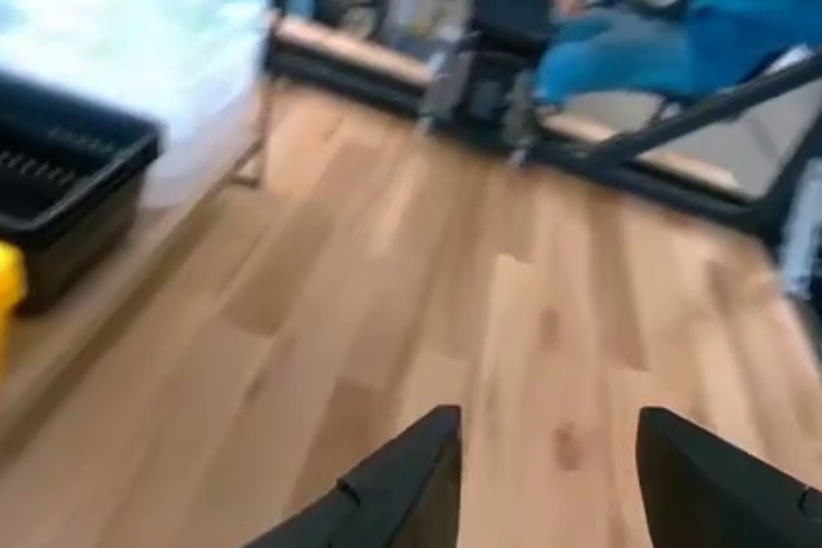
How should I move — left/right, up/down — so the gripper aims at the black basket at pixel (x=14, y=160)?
Left 27.9 cm and up 2.6 cm.

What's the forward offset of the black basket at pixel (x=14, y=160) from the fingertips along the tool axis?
25.5 cm.

